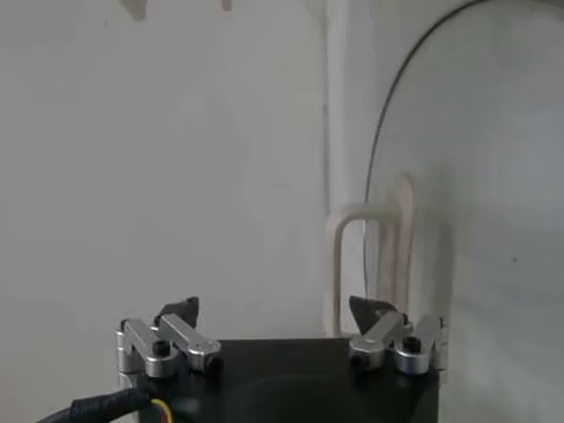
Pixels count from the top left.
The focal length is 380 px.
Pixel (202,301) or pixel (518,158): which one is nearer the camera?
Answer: pixel (518,158)
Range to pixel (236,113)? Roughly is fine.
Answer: approximately 55 cm
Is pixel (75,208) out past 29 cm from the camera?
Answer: yep
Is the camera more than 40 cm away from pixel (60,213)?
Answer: yep
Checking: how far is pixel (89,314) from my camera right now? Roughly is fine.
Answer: approximately 57 cm
